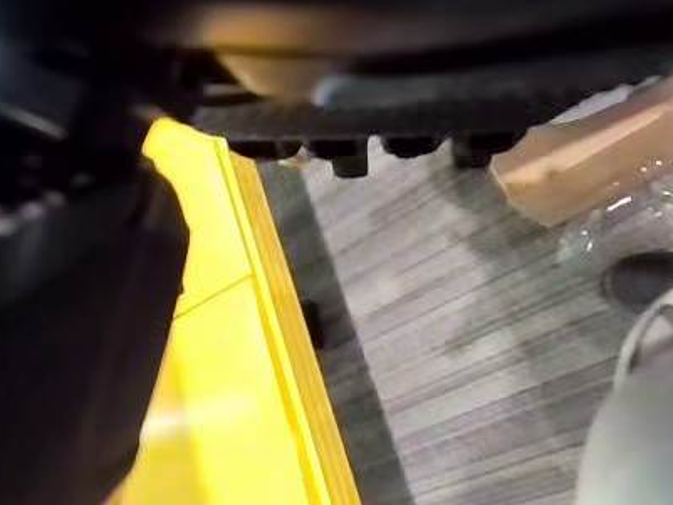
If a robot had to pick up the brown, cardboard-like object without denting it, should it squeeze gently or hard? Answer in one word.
gently
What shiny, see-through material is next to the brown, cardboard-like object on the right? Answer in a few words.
clear plastic
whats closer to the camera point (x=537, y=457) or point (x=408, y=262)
The nearer one is point (x=537, y=457).
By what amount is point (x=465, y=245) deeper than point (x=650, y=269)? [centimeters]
Something like 11.9 centimetres.
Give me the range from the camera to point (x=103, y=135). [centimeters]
5.1 centimetres or so.
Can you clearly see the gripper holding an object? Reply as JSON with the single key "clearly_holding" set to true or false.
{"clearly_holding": false}
